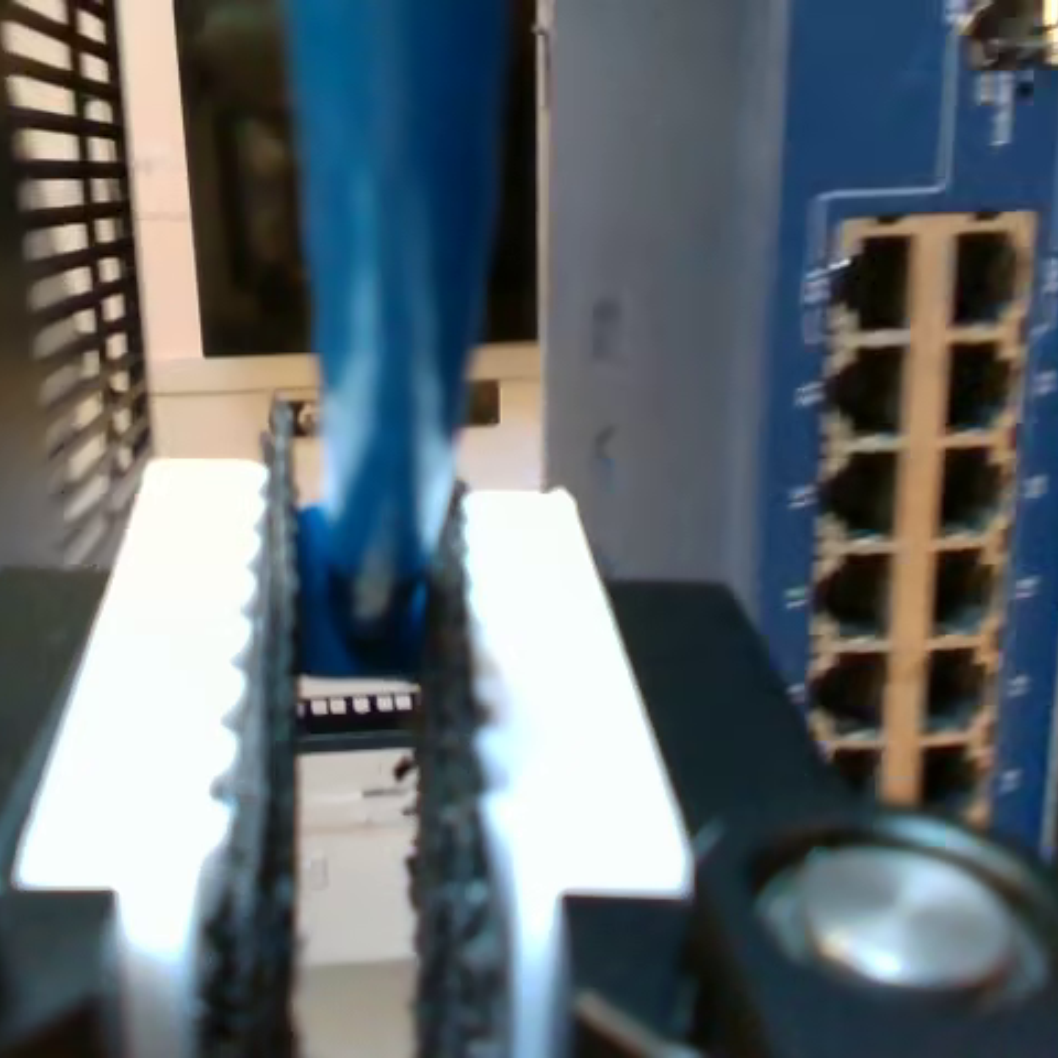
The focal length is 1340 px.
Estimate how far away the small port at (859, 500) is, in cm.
20.7
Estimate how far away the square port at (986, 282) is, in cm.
19.4
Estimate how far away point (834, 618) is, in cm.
20.7
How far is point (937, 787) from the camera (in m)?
0.21
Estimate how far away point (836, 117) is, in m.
0.19
